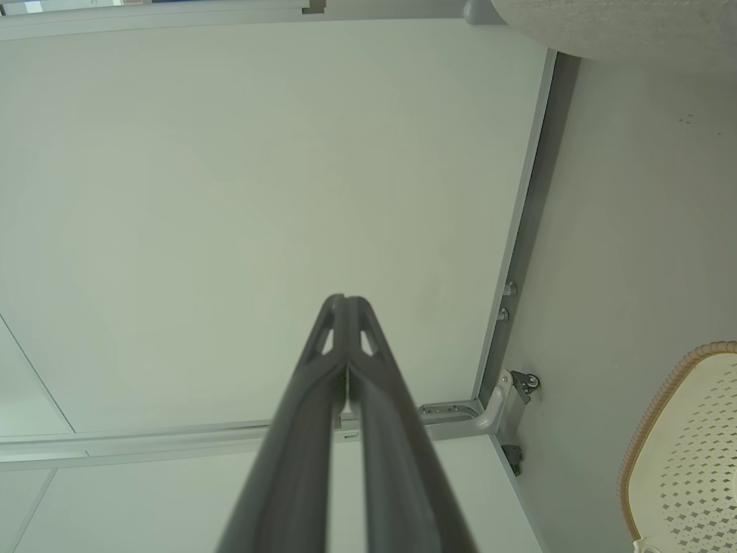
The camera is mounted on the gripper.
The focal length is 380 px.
The spot at (484, 479) appears at a camera distance of 36.7 inches.
In the real scene, the spot at (717, 145) and the spot at (673, 359) are separated by 11.9 inches, point to point.
From the spot at (300, 144) to the spot at (272, 353) it is 21.0 inches.
Looking through the camera, the spot at (272, 353) is about 37.7 inches away.
In camera coordinates, the spot at (162, 40) has a depth of 23.0 inches.
